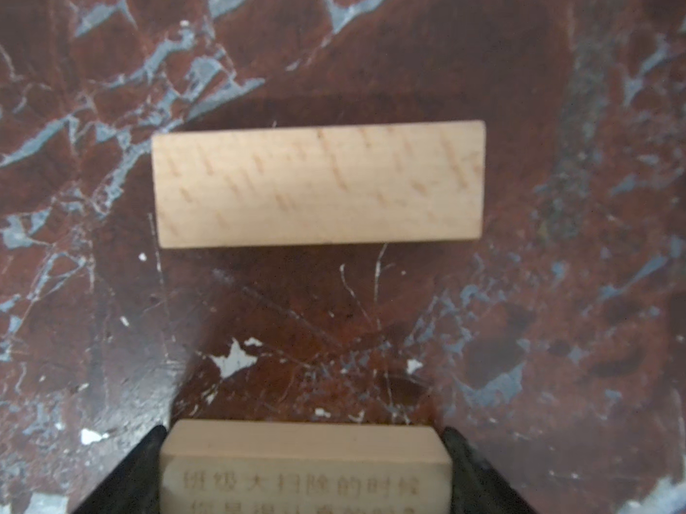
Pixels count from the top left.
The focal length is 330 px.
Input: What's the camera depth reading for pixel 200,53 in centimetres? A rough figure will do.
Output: Approx. 8 cm.
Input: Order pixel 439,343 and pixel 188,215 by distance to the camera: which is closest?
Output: Pixel 188,215.
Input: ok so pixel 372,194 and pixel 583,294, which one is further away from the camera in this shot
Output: Pixel 583,294.
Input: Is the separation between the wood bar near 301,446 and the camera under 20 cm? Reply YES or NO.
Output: YES.
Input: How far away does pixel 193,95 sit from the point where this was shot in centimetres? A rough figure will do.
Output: Approx. 8 cm.
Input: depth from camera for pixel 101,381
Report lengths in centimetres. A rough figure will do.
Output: Approx. 9 cm.
